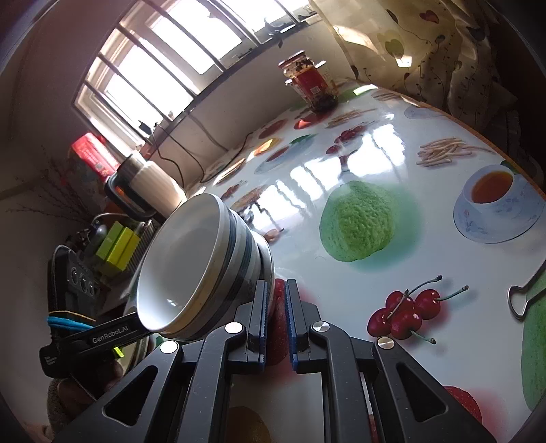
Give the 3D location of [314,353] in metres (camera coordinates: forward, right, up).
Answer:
(0.068, 0.016, -0.046)

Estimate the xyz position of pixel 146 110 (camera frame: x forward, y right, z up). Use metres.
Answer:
(0.609, -0.490, 0.472)

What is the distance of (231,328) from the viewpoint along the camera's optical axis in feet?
0.257

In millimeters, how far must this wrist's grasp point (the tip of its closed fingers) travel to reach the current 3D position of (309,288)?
42

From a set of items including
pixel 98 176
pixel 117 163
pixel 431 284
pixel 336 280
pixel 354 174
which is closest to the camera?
pixel 431 284

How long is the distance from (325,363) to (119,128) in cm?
109.4

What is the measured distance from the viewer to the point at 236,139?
673mm

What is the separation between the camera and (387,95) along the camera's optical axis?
25.9 centimetres

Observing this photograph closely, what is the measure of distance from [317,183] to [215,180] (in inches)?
13.98

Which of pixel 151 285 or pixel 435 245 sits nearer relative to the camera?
pixel 435 245

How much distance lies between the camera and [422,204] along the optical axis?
0.132 m

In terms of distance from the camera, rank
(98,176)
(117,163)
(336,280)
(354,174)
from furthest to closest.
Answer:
1. (117,163)
2. (98,176)
3. (354,174)
4. (336,280)

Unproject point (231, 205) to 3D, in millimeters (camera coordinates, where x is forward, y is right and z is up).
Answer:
(350, -69, 44)

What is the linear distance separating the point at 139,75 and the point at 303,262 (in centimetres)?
86.7

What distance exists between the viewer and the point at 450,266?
9.5cm

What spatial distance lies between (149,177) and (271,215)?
45.2 cm

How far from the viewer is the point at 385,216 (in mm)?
151

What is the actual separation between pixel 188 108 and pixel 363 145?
63.7 centimetres

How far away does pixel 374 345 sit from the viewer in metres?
0.065

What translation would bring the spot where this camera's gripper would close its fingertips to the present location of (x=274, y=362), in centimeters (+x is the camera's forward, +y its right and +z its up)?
(0.6, 0.0, -6.1)

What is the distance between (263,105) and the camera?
585 millimetres

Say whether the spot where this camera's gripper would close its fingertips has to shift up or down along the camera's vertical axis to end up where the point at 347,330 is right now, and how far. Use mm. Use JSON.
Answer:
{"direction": "down", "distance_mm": 27}

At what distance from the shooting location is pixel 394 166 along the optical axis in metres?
0.172

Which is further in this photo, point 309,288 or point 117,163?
point 117,163

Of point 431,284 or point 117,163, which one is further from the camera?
point 117,163

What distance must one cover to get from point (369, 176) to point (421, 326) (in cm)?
14.8

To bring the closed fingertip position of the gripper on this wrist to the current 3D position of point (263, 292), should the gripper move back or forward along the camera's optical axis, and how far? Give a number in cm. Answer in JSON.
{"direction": "back", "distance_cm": 2.3}
